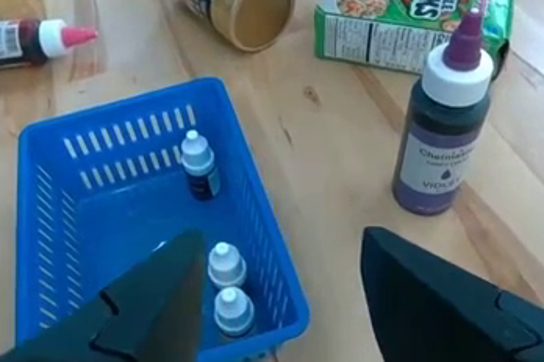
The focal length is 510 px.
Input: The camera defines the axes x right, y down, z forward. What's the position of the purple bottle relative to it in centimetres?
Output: [8.7, -2.8, 21.8]
